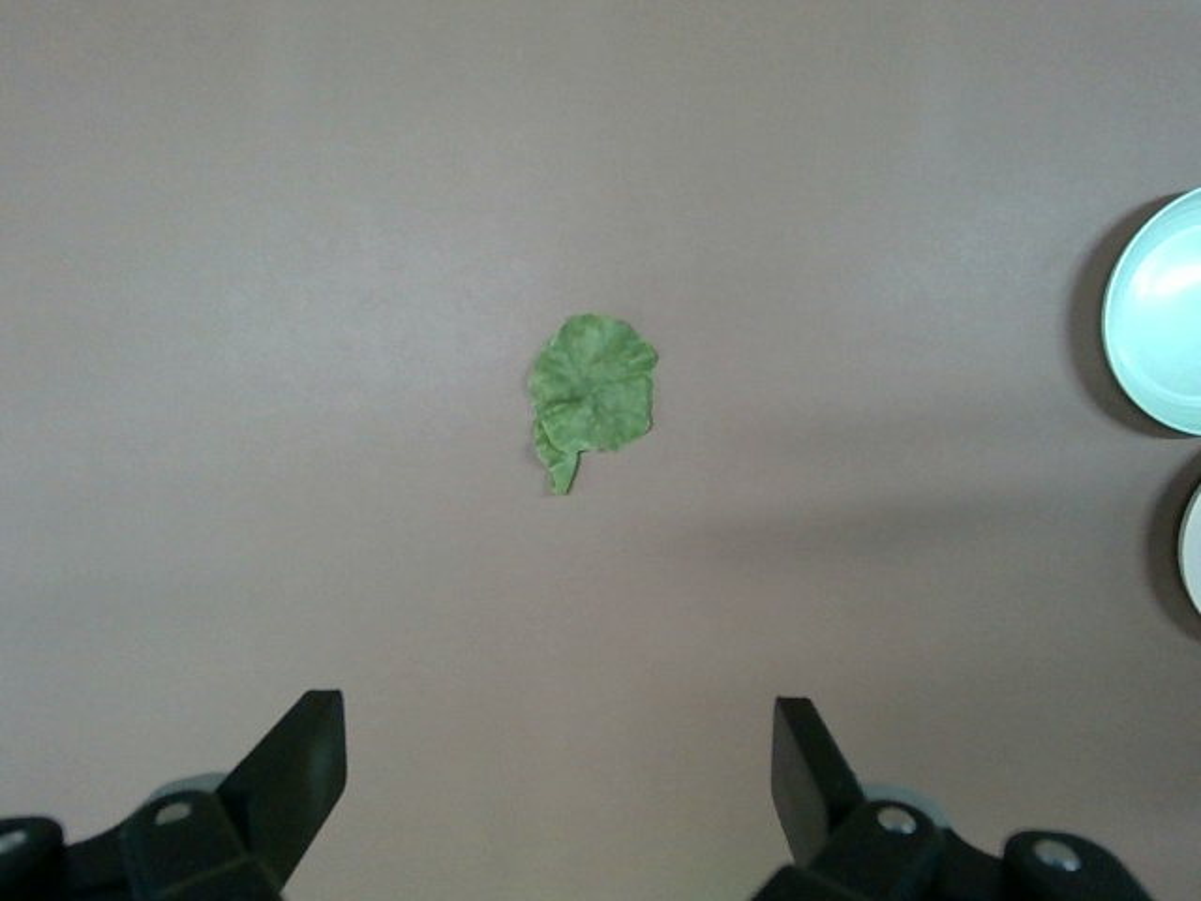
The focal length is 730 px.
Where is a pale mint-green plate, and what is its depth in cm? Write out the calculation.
Pixel: (1160, 314)
Opposite edges: (1150, 220), (1150, 415)
Apparent size = 415 − 220 = 195 px
Real size ≈ 15.2 cm
Distance = focal length × real size ÷ apparent size = 730 × 15.2 ÷ 195 = 56.9 cm
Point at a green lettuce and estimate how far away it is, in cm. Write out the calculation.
Pixel: (592, 389)
Opposite edges: (533, 431), (649, 345)
Apparent size = √((649 − 533)² + (431 − 345)²) = 144 px
Real size ≈ 11.9 cm
Distance = focal length × real size ÷ apparent size = 730 × 11.9 ÷ 144 = 60.3 cm
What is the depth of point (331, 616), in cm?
63.6
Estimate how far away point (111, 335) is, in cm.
60.8
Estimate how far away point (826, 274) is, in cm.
59.0
